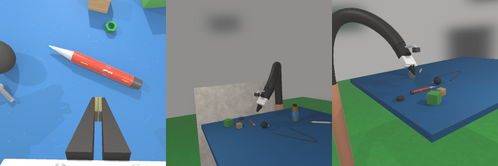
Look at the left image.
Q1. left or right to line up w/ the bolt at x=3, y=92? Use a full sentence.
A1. Relative to my fingers, the bolt at x=3, y=92 is on my left.

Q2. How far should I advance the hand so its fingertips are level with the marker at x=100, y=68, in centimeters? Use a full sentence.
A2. Moving straight along its axis, the tool tip reaches the level of the marker at x=100, y=68 after 7.9 cm.

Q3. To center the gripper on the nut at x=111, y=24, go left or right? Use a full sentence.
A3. The nut at x=111, y=24 is positioned to the gripper's right.

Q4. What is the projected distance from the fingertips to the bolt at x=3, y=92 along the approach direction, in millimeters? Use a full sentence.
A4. The forward offset of the bolt at x=3, y=92 from the gripper's fingertips along the approach axis is 50 mm.

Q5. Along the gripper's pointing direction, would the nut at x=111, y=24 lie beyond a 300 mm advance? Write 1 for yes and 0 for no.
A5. 0

